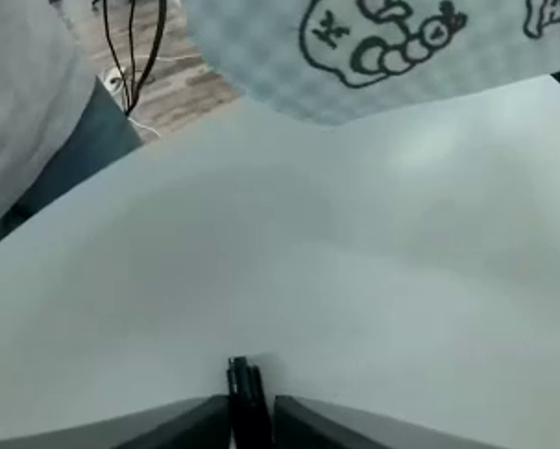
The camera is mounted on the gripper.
Q1. From where this photo was taken, how far away is pixel (241, 133)?
A1. 16.4 cm

Q2. Does pixel (185, 316) sit beyond the 8.9 cm mark from the camera?
A2. yes

Q3. In the actual world, pixel (474, 139) is how far from pixel (287, 364)?
A3. 21.2 cm

Q4. If you measured from the camera, how much farther would pixel (474, 139) be than pixel (159, 444)?
A4. 13.9 cm

Q5. delta depth pixel (119, 34) vs pixel (488, 381)?
A5. 129.3 cm

Q6. Is pixel (287, 364) at less than 25 cm from the camera?
A6. yes

